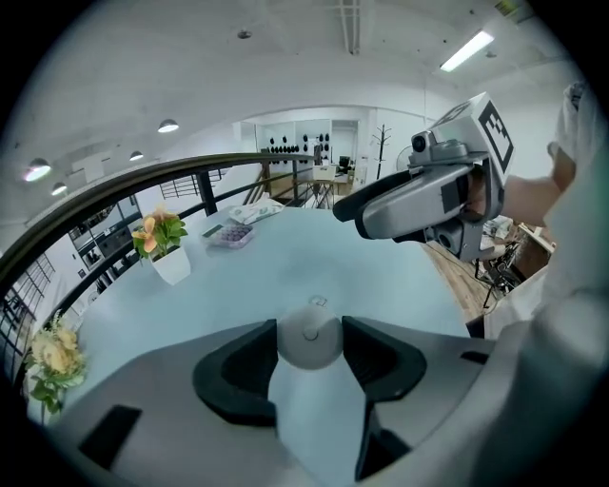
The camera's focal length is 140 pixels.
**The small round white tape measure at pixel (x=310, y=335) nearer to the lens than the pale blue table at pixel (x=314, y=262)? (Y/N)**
Y

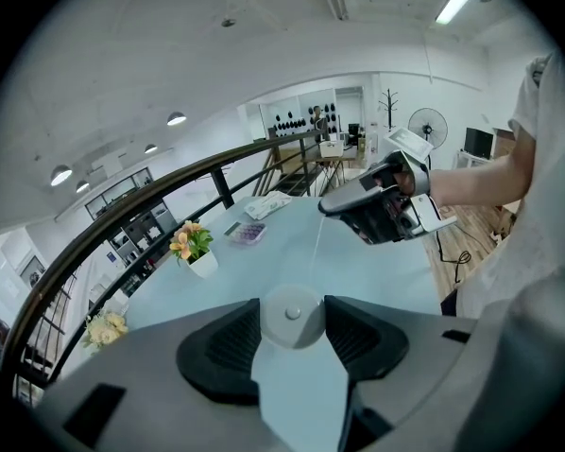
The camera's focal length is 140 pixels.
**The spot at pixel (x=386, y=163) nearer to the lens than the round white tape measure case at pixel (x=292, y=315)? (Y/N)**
N

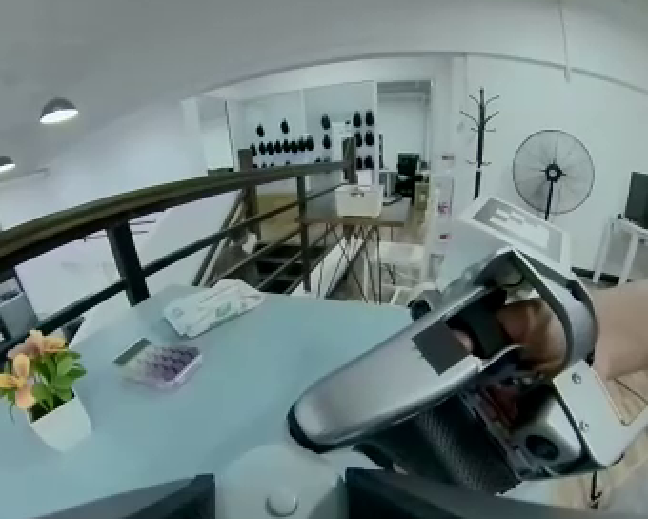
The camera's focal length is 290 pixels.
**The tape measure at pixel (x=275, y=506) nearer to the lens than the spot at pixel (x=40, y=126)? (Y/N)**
Y

